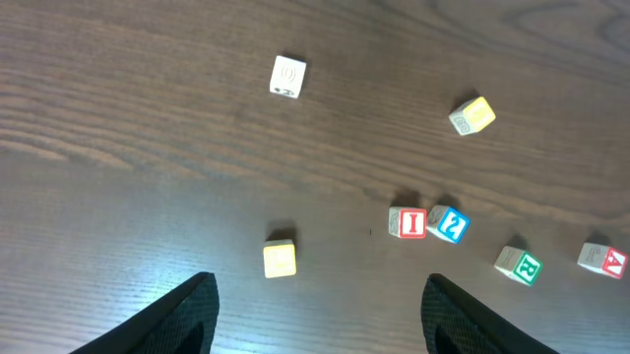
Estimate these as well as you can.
- How far does the white cube sit from the gripper fingertips?
Options: 26cm | 52cm
- 26cm
